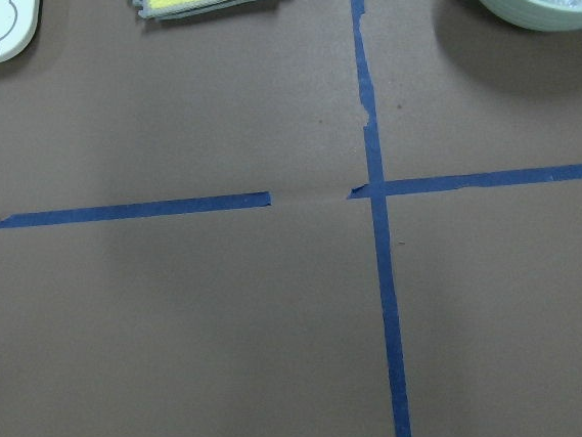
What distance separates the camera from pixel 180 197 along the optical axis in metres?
0.325

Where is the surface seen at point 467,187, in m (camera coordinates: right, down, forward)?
(0.116, -0.020, 0.313)

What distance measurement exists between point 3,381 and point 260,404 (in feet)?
0.562

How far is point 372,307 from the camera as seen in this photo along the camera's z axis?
30.2 cm

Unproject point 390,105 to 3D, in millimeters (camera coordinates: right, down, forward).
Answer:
(68, -78, 328)

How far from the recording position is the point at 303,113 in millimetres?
332

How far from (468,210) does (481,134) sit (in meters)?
0.053

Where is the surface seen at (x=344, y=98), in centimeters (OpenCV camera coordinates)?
(3.7, -8.4, 33.2)

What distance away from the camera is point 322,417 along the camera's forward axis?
291mm

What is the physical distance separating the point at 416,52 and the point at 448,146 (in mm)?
72

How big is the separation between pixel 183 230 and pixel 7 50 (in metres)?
0.195

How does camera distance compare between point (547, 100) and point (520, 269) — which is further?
point (547, 100)

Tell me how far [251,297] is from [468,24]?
0.802 feet

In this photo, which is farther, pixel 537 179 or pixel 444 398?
pixel 537 179

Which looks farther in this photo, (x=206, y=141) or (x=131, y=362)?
(x=206, y=141)

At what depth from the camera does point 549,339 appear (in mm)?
291

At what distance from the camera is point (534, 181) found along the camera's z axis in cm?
31.1

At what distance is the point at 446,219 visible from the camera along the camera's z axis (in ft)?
1.017

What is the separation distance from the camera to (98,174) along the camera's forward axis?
0.333 metres

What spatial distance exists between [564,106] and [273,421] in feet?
0.919

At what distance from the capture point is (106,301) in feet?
1.031
